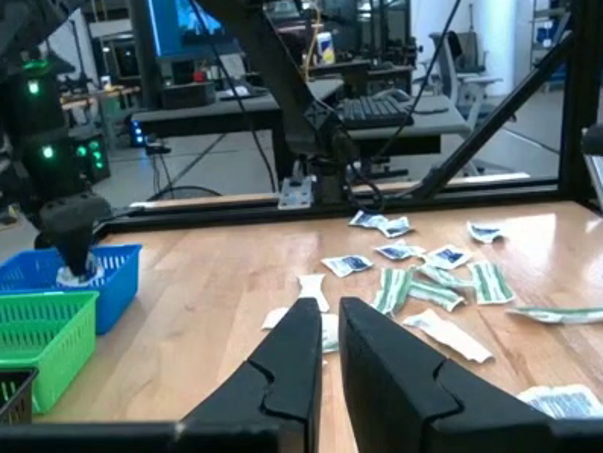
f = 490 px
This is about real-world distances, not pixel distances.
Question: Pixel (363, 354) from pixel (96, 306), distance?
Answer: roughly 0.429 m

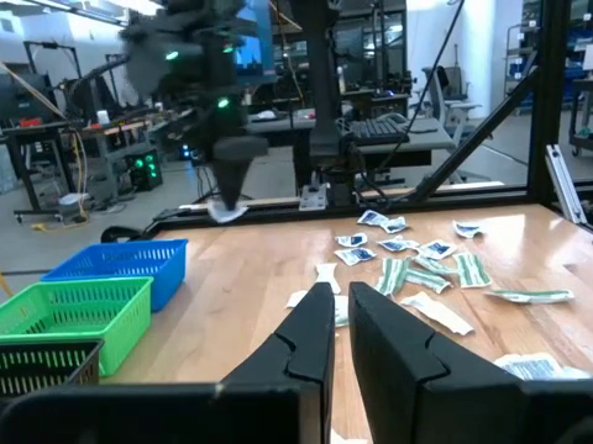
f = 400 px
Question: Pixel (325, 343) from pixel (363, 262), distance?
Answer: roughly 0.507 m

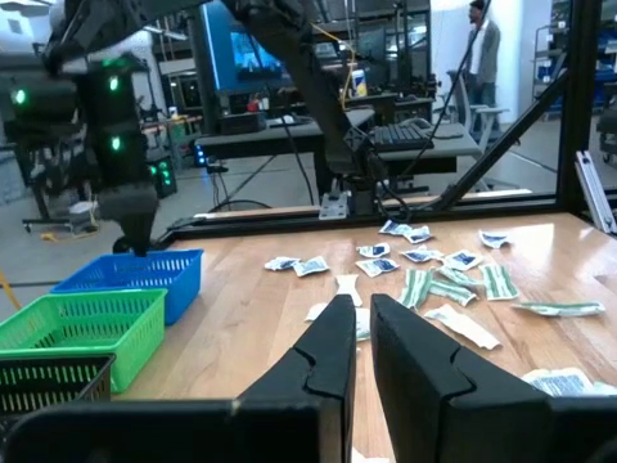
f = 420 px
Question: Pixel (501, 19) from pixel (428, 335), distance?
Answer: roughly 4.315 m

